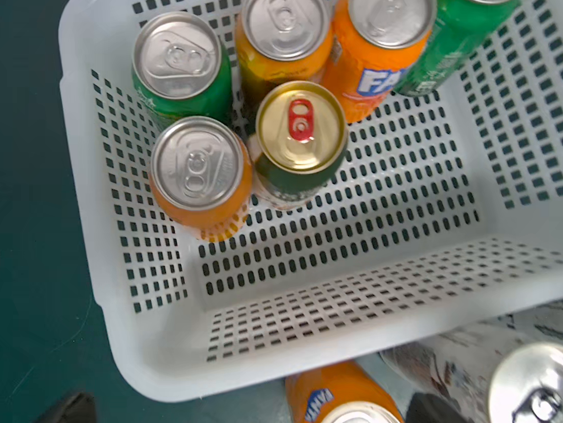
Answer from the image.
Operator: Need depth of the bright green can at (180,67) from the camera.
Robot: Estimated at 20.7 centimetres.
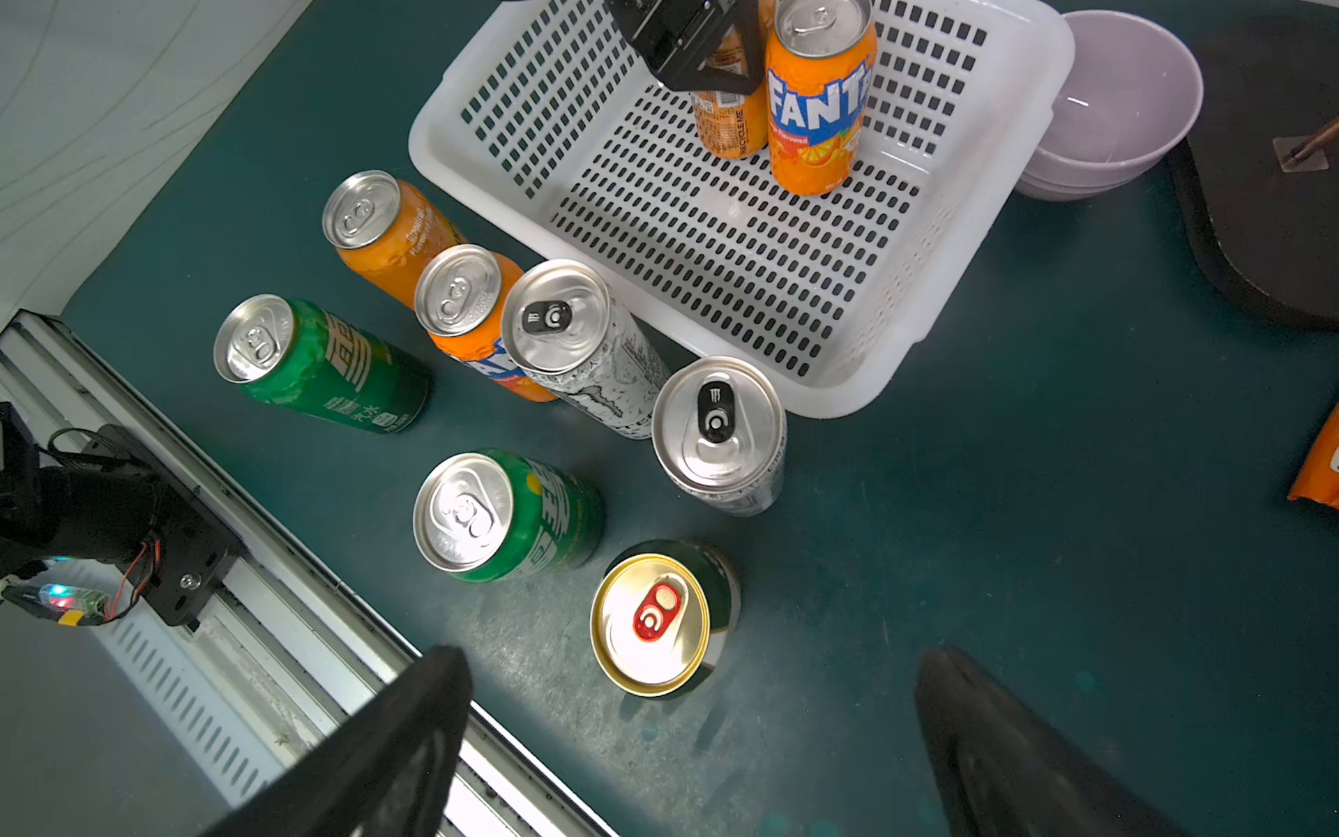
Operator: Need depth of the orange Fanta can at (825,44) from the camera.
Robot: Estimated at 26.7 centimetres.
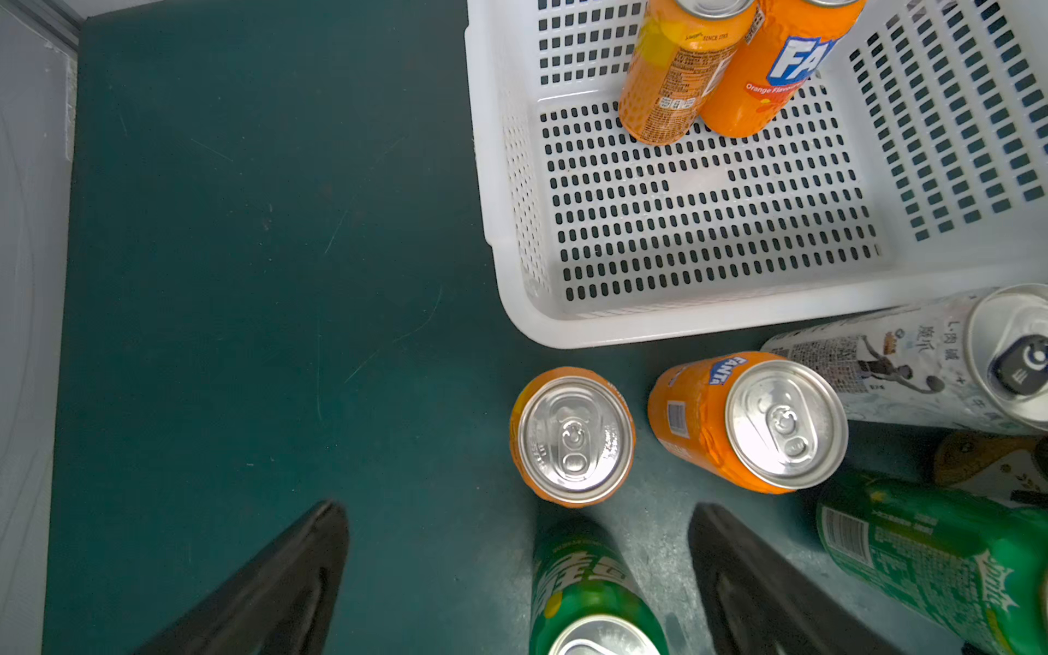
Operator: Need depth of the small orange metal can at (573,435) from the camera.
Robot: Estimated at 17.4 centimetres.
